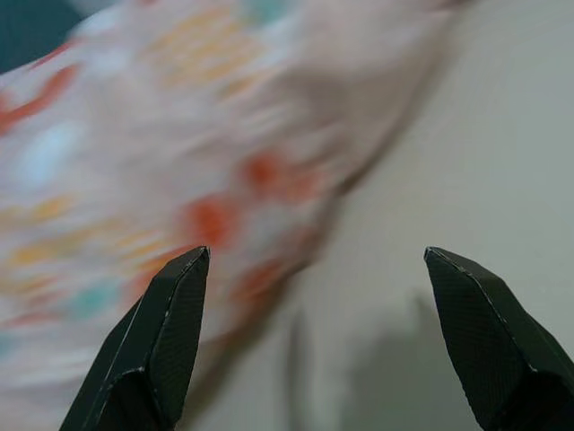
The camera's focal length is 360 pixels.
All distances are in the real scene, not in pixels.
Measured point to point, the spot at (x=494, y=382) and the spot at (x=299, y=349) are 6 inches apart.
Relative to the camera, the spot at (x=354, y=390) sits at a depth of 7 inches.
Between the spot at (x=494, y=382) and the spot at (x=299, y=349), the greater distance from the camera belongs to the spot at (x=299, y=349).
The extra depth of the spot at (x=241, y=125) over the spot at (x=487, y=338) is 4 inches.
